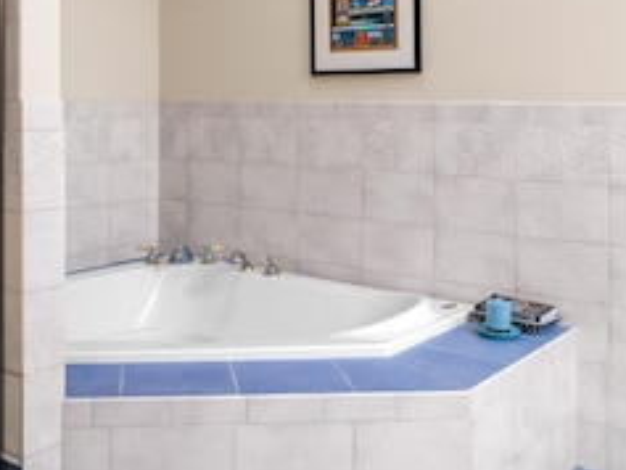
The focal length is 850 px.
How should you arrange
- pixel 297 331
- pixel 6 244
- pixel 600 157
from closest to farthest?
pixel 6 244 < pixel 600 157 < pixel 297 331

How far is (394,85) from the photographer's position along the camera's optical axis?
10.8 ft

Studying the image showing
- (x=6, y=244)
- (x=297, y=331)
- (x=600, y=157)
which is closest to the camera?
(x=6, y=244)

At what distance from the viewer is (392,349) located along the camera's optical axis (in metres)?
2.70

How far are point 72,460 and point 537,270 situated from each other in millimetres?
1676

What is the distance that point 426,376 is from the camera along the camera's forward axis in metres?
2.53

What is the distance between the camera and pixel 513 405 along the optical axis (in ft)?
8.69

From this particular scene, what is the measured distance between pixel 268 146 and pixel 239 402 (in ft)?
5.07

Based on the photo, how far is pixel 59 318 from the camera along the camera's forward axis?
2.17 m

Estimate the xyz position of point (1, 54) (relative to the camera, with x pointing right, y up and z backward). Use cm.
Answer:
(-78, 45, -202)

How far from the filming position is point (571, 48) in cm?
291

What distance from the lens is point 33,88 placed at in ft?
6.66

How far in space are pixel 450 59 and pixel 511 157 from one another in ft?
1.39

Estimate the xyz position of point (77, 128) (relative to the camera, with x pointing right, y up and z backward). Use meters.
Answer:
(-1.01, 0.46, -3.54)

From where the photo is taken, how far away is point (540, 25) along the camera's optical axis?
296 centimetres

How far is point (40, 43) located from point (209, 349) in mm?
1035

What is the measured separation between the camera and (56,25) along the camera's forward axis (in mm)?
2081

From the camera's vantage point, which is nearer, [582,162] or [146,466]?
[146,466]

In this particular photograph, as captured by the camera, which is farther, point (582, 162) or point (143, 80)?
point (143, 80)

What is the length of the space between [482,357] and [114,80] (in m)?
1.99

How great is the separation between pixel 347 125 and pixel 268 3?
0.65 meters

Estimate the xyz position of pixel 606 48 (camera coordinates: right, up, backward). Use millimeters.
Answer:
(954, 620, -2857)

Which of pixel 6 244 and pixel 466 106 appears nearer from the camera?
pixel 6 244
